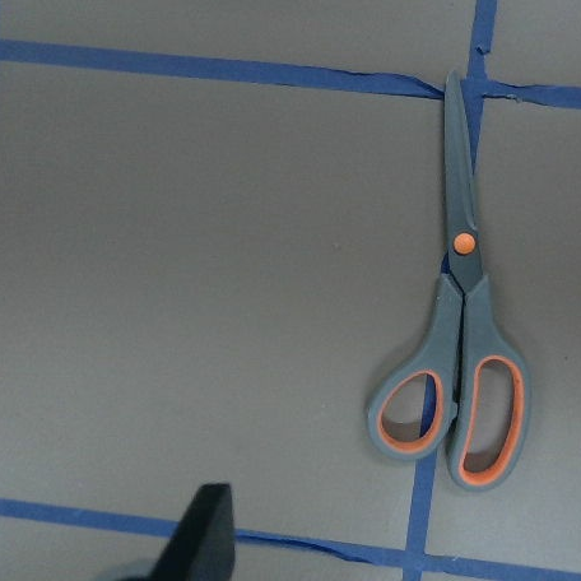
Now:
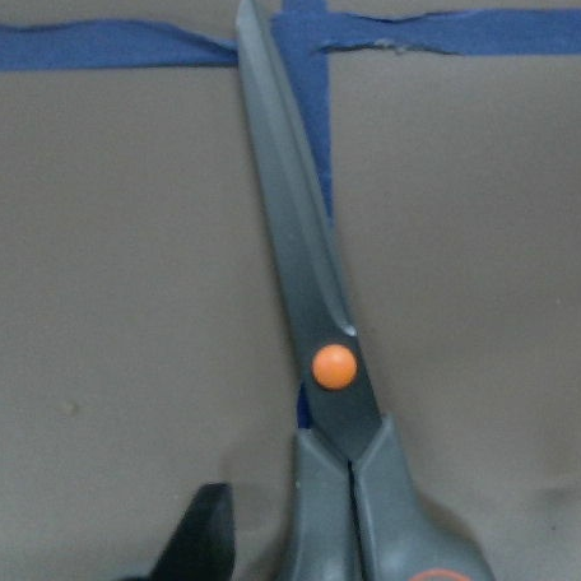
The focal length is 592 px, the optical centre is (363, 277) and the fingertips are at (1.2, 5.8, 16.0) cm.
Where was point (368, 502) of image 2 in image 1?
[470, 314]
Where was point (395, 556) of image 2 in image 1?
[479, 344]
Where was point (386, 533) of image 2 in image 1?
[476, 331]
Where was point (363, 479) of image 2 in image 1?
[469, 303]
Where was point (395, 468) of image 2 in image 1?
[486, 300]
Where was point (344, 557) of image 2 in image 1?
[454, 338]
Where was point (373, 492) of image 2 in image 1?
[473, 310]
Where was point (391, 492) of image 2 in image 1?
[482, 311]
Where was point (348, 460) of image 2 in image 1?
[463, 292]
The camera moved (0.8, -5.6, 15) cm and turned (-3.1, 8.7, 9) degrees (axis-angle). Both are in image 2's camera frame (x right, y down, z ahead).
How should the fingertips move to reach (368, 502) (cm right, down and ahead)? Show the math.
Same point in image 1: (470, 314)
Lens distortion: small
Corrected for the turn = (470, 314) rotated by (3.1, -8.7, -9) degrees = (381, 272)
Shift in y = 272 - 502 = -230 px
Pixels from centre = 272 - 277 = -5 px
Depth = (focal length * move down - pixels from centre * move ahead) / shift = (592 * (-5.6) - (-5) * 15) / (-230) = (-3315.2 - (-75)) / (-230) = -3240.2 / (-230) = 14.1 cm
Right of the camera = (x - centre x) * depth / focal length = (368 - 363) * 14.1 / 592 = 0.1 cm
Down from the camera = (y - centre y) * depth / focal length = (502 - 277) * 14.1 / 592 = 5.4 cm
From the fingertips = (right, down, depth) - fingertips = (0.1, 5.4, 14.1) - (1.2, 5.8, 16.0) = (-1.1, -0.4, -1.9) cm
If I closed now, would that point be between the fingertips? yes
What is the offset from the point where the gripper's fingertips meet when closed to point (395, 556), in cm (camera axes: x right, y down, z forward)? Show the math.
Same point in image 1: (479, 344)
Lens distortion: small
Corrected for the turn = (479, 344) rotated by (3.1, -8.7, -9) degrees = (394, 299)
Shift in y = 299 - 556 = -257 px
Pixels from centre = 299 - 277 = 22 px
Depth = (focal length * move down - pixels from centre * move ahead) / shift = (592 * (-5.6) - 22 * 15) / (-257) = (-3315.2 - 330) / (-257) = -3645.2 / (-257) = 14.2 cm
Right of the camera = (x - centre x) * depth / focal length = (395 - 363) * 14.2 / 592 = 0.8 cm
Down from the camera = (y - centre y) * depth / focal length = (556 - 277) * 14.2 / 592 = 6.7 cm
From the fingertips = (right, down, depth) - fingertips = (0.8, 6.7, 14.2) - (1.2, 5.8, 16.0) = (-0.4, 0.9, -1.8) cm
If I closed now, would that point be between the fingertips? yes
